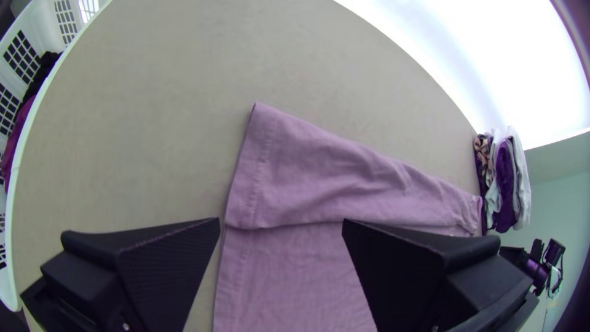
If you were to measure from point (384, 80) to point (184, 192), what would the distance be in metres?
0.33

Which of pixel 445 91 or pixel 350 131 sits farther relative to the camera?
pixel 445 91

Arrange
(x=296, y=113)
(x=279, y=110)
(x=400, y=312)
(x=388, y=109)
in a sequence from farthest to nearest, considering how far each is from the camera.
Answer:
1. (x=388, y=109)
2. (x=296, y=113)
3. (x=279, y=110)
4. (x=400, y=312)

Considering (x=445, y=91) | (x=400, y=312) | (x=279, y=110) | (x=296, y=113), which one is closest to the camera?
(x=400, y=312)

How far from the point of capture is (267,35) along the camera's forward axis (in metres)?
0.22

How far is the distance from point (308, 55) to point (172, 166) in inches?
8.13

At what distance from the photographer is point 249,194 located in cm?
18.4

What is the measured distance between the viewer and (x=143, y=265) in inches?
1.87

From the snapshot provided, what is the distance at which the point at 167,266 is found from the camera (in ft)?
0.20

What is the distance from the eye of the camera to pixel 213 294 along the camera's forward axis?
161 millimetres

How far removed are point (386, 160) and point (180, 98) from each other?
0.23 meters

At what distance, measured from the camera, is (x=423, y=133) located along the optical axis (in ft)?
1.03

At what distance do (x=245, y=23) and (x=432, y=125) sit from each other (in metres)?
0.38

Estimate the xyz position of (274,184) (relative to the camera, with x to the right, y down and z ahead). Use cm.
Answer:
(-0.5, 1.3, 18.9)

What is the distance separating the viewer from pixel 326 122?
23.2 cm

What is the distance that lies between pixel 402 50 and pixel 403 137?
231mm

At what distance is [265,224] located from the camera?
18.7 centimetres

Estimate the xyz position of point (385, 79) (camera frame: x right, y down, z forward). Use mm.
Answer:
(172, -148, 295)

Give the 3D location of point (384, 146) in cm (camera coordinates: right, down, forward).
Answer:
(14.2, -3.3, 26.4)

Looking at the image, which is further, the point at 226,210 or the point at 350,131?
the point at 350,131

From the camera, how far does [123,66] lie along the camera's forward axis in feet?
0.51

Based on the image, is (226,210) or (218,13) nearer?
(226,210)

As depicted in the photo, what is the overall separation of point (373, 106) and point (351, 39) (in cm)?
12.5
